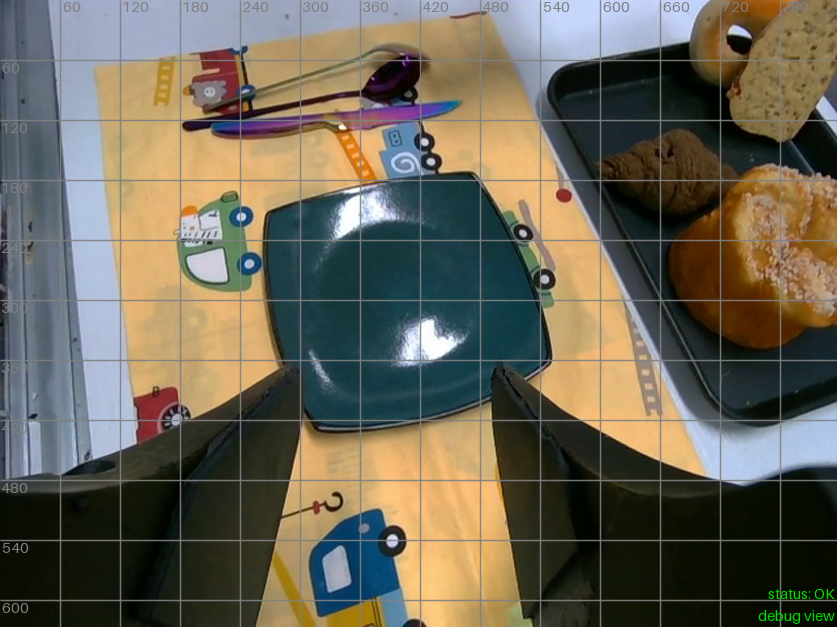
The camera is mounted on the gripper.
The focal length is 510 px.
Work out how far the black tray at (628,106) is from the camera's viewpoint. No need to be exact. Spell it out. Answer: Forty-eight centimetres.
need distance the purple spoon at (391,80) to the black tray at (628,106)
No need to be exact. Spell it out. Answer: Twenty-two centimetres.
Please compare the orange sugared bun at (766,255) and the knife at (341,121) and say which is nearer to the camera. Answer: The orange sugared bun.
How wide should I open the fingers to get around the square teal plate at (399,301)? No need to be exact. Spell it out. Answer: Nineteen centimetres.
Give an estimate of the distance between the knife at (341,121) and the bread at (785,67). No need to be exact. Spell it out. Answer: Thirty-eight centimetres.
